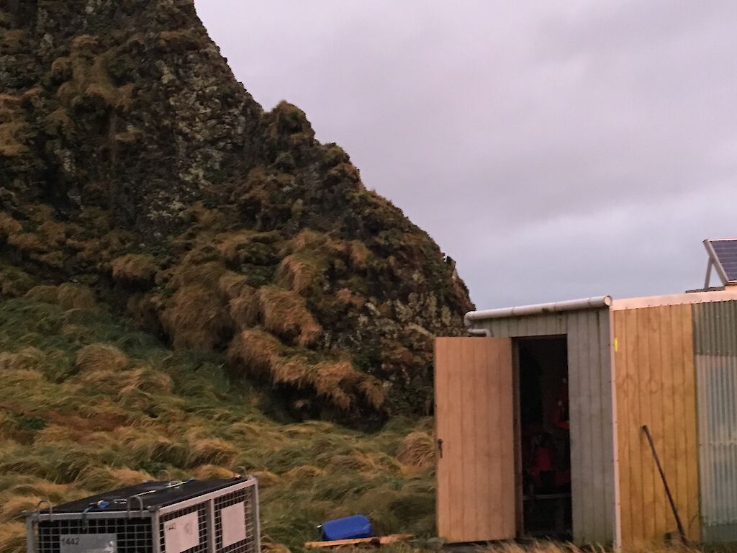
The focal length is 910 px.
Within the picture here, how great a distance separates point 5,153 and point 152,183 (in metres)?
3.77

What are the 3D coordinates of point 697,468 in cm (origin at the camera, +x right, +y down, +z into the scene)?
(319, 186, 875)

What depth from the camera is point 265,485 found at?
1277 cm

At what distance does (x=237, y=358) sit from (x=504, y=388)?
9799 mm

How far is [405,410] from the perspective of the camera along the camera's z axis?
1808cm

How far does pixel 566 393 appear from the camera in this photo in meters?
11.2

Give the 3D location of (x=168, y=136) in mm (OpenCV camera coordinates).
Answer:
(-5104, -3569, 23471)

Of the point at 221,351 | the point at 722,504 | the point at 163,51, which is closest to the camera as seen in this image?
the point at 722,504

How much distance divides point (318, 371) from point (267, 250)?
4061 millimetres

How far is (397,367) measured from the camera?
18256 millimetres

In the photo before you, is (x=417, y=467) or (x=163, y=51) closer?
(x=417, y=467)

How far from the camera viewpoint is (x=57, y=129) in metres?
24.2

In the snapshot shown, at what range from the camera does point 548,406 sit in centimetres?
1160

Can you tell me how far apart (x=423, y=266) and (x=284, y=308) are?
3311 millimetres

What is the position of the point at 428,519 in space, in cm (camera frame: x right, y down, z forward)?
(67, 271, 1018)

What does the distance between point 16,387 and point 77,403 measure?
1.37 m

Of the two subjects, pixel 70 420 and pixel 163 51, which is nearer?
pixel 70 420

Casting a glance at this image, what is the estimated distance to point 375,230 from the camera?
65.0ft

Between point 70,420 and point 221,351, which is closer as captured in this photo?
point 70,420

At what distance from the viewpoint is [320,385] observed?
17538 millimetres

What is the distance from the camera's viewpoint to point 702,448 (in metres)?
8.79

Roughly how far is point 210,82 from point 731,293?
692 inches

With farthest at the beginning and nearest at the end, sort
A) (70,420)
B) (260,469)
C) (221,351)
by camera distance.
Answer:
(221,351), (70,420), (260,469)
